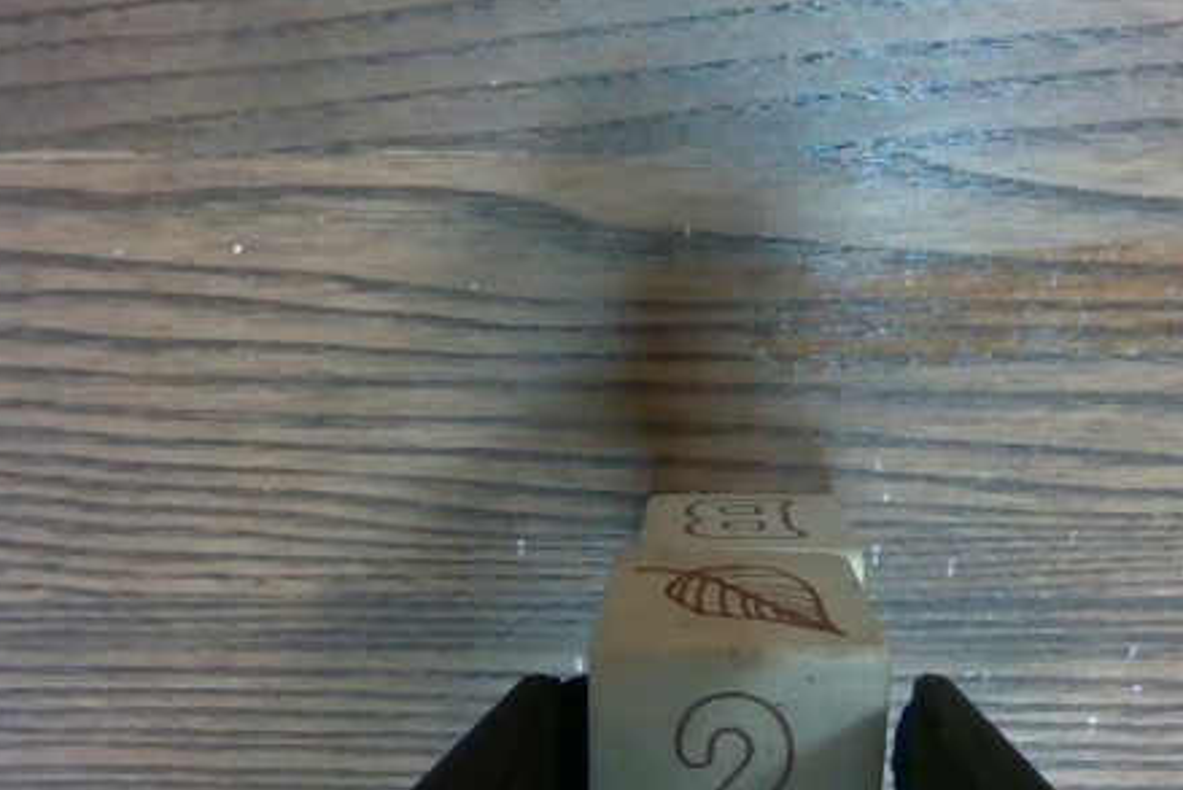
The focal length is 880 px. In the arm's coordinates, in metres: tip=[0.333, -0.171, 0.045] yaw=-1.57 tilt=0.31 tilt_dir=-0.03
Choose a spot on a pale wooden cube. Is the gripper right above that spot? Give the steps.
Pale wooden cube: at (739, 645)
Where the gripper would land: (706, 727)
Error right in the image ≈ 0.003 m
Error up in the image ≈ 0.012 m
Image right, in the arm's axes = (cos(yaw), sin(yaw)) = (cos(-1.57), sin(-1.57)) = (0.001, -1.000)
Image up, in the arm's axes = (-sin(yaw), cos(yaw)) = (1.000, 0.001)
Move = error right × image right + error up × image up = 0.003 × (0.001, -1.000) + 0.012 × (1.000, 0.001) = (0.012, -0.003) m
Target = tip + move = (0.333, -0.171) + (0.012, -0.003) = (0.345, -0.174) m
Length of the move = √(0.012² + (-0.003)²) = 0.012 m
Lined up (within 0.02 m)? 0.012 < 0.02, so yes
